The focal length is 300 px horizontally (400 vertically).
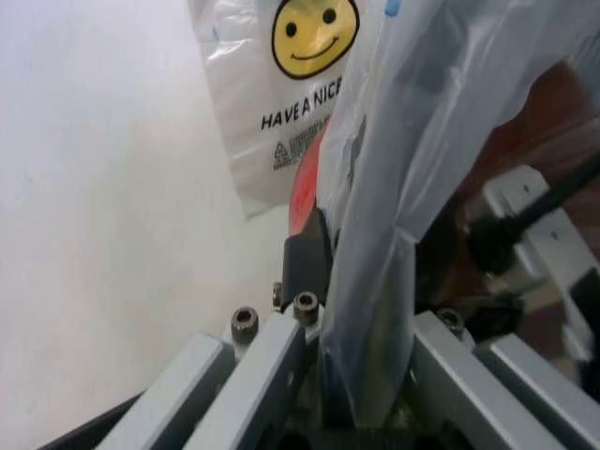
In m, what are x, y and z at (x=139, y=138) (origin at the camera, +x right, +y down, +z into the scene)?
(-0.219, -0.094, 0.416)

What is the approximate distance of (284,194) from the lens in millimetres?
502

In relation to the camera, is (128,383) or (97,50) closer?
(97,50)

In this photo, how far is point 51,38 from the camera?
0.35 metres

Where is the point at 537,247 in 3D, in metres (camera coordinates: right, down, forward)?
(0.110, 0.006, 0.139)

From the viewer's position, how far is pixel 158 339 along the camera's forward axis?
0.55 meters

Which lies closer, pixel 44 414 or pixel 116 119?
pixel 116 119

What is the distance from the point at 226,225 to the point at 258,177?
0.08 meters

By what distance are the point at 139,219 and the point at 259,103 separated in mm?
224

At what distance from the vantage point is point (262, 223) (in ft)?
1.71

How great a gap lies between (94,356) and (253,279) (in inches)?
11.46

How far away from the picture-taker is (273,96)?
43.4cm

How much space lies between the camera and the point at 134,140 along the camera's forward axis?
41.5 cm

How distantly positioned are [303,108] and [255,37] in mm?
100

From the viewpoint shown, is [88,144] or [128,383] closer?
[88,144]

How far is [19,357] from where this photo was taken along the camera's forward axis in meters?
0.49

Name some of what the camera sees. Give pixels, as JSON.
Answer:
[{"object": "garbage bag", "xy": [394, 187]}]

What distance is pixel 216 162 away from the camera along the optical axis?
0.46 meters
